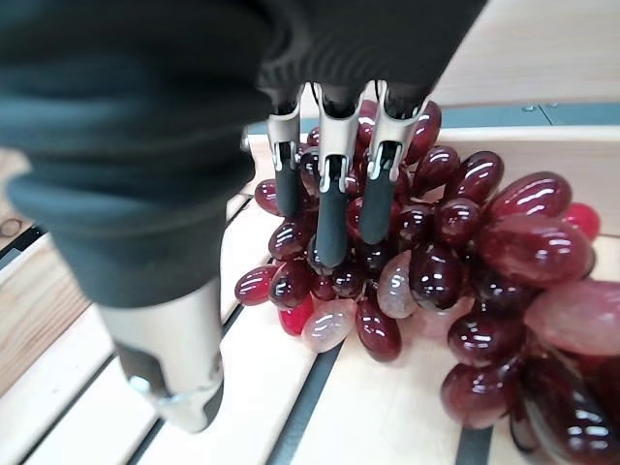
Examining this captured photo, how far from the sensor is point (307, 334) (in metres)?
0.14

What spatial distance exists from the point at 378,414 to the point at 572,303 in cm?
8.1

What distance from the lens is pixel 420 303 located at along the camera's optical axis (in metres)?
0.11

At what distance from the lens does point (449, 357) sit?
0.443 ft

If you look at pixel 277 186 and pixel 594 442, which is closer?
pixel 594 442

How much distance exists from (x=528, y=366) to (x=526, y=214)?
5.0 centimetres

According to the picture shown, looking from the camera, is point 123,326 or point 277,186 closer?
point 123,326

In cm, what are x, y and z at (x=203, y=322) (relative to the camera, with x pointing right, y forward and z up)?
(-2.1, 6.9, -1.7)

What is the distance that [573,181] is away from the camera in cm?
14.9

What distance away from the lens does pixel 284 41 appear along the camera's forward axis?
53 millimetres

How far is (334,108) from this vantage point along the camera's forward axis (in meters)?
0.11

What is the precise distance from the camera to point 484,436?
0.11m

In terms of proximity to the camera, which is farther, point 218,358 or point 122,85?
point 218,358

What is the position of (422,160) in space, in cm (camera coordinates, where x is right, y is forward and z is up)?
(6.1, 14.8, 4.2)

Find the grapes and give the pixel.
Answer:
(426, 252)

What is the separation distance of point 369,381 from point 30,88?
0.14 meters

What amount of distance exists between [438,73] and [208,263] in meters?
0.07

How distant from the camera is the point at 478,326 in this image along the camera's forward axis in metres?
0.11
